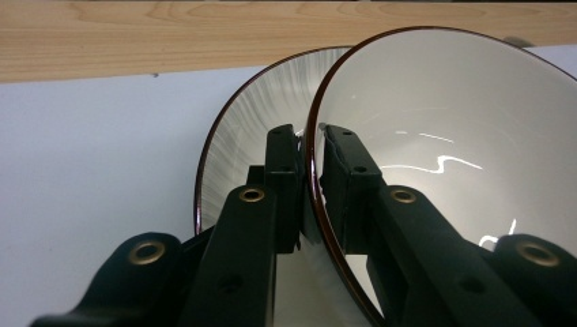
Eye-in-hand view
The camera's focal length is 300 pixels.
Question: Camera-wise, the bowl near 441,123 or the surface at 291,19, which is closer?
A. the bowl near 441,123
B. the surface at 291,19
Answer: A.

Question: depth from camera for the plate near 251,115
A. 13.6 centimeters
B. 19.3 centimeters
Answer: A.

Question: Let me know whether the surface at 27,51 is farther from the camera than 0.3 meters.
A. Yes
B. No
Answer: B.

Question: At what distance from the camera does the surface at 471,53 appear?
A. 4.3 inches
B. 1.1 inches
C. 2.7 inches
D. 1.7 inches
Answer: A.

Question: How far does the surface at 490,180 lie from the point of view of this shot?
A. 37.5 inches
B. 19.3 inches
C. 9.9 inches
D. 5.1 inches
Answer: D.

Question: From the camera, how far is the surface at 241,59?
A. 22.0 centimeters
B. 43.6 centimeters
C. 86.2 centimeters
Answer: A.

